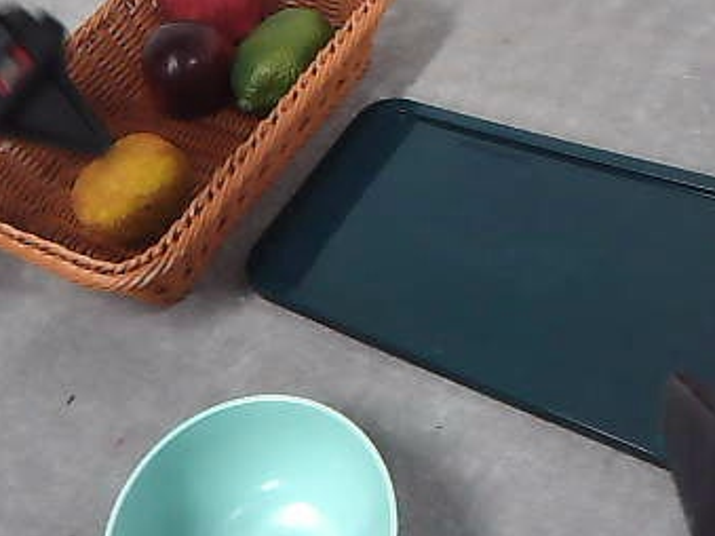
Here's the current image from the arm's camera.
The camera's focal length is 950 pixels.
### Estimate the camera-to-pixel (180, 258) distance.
48.9 centimetres

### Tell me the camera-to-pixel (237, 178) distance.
51.0 centimetres

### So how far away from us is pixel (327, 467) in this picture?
42.4 centimetres

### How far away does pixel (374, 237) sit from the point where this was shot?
53.3 centimetres

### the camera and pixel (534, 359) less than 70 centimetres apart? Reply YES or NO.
YES

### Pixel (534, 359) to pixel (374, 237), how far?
11.7 centimetres

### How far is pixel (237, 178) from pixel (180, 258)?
5.5 centimetres

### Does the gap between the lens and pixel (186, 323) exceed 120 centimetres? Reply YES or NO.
NO

